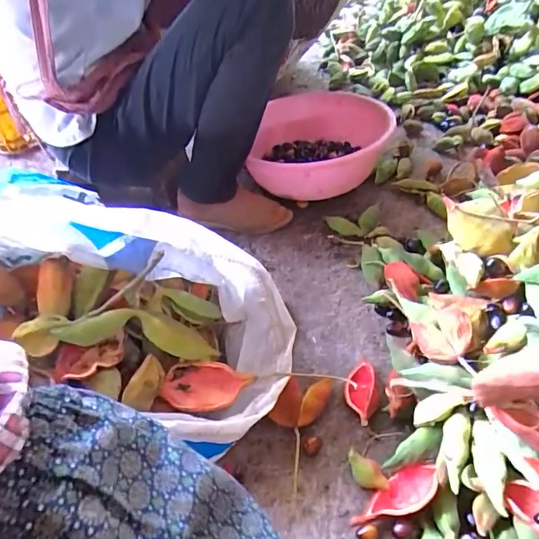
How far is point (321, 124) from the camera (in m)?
0.81
